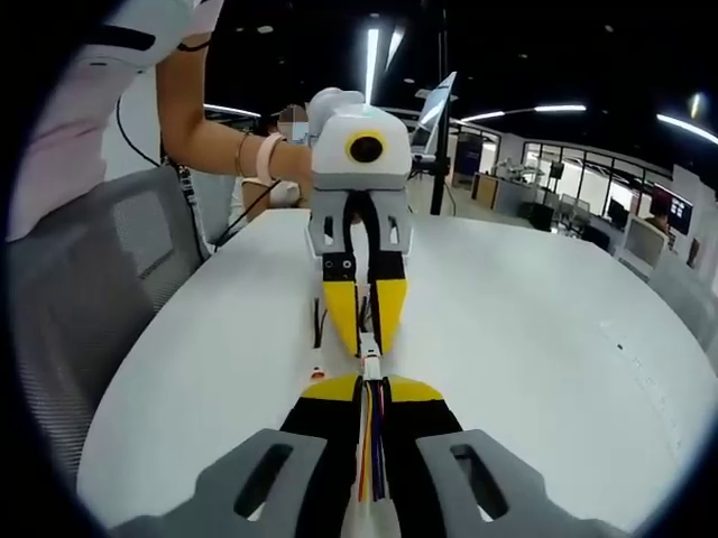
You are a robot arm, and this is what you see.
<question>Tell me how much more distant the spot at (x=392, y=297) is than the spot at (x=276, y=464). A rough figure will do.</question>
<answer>~11 cm</answer>
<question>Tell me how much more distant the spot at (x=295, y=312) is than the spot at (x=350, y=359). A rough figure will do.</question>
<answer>~5 cm</answer>
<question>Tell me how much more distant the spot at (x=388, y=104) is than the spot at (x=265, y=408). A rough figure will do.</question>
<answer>~496 cm</answer>
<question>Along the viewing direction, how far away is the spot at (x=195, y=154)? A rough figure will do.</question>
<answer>~25 cm</answer>
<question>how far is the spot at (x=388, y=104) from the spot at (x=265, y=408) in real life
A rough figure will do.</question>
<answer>~676 cm</answer>
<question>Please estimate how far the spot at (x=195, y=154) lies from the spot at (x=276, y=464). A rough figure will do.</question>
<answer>~39 cm</answer>
